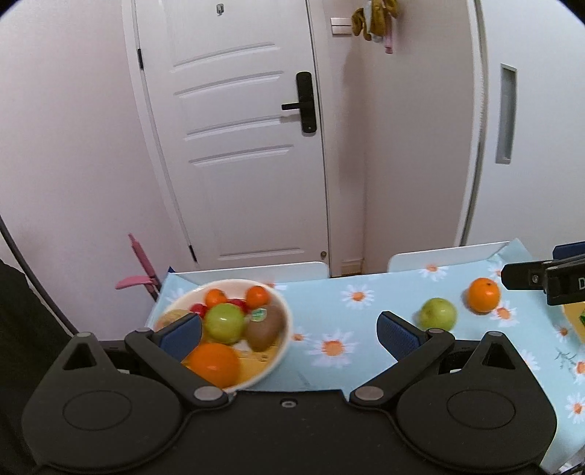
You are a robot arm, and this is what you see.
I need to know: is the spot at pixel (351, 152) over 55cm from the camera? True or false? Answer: True
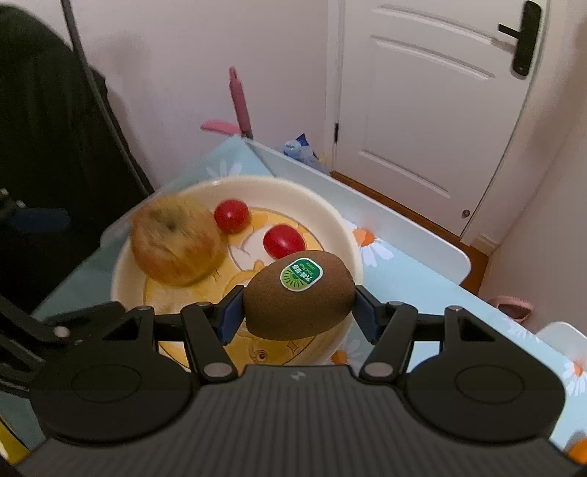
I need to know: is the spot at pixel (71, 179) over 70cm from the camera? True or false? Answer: False
